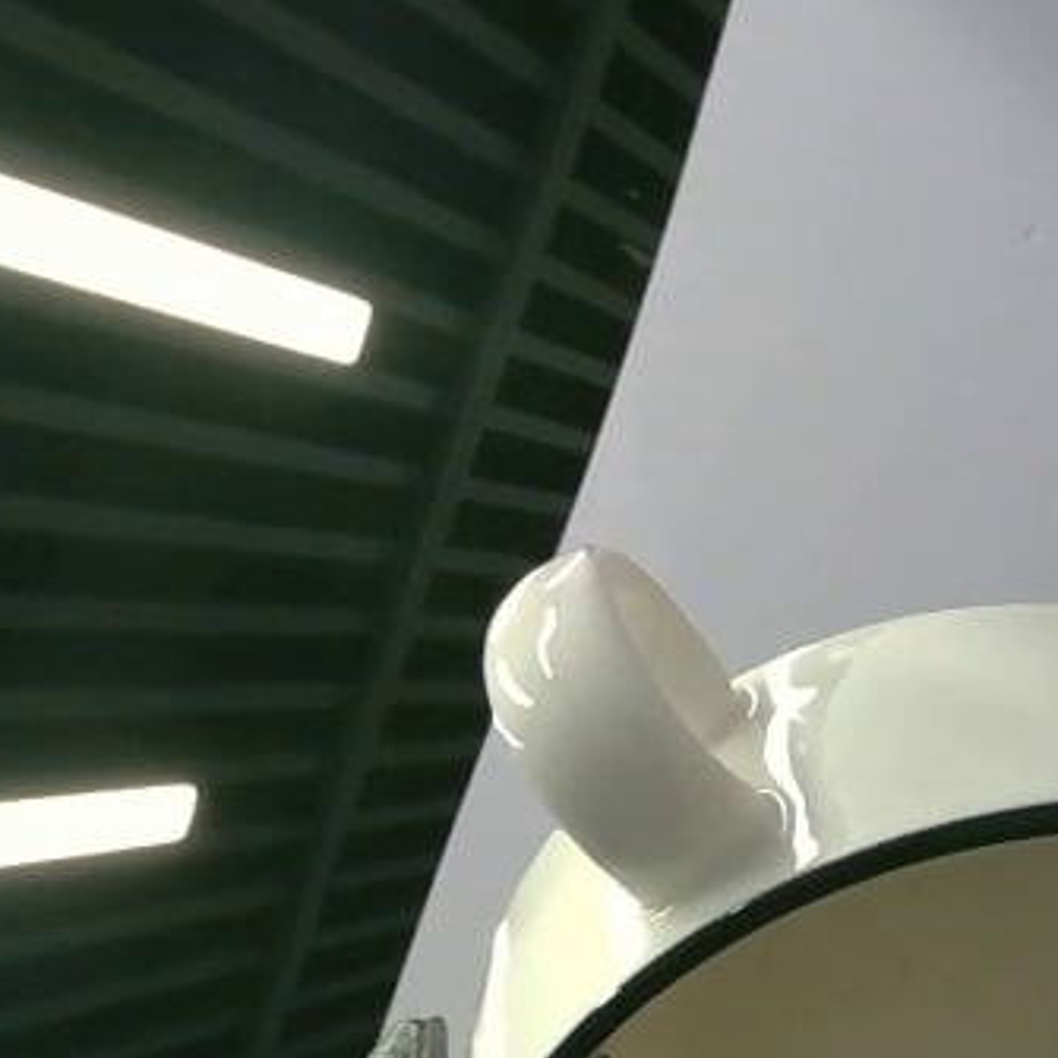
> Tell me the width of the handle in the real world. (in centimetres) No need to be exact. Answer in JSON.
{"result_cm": 3}
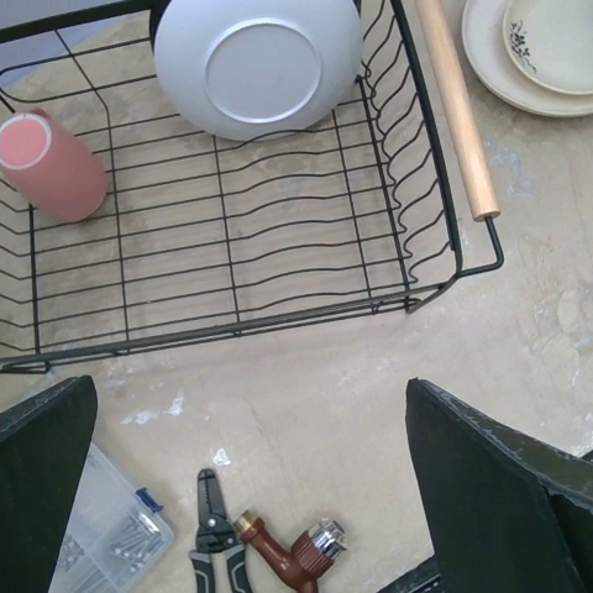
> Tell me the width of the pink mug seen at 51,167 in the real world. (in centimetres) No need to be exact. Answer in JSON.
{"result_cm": 8}
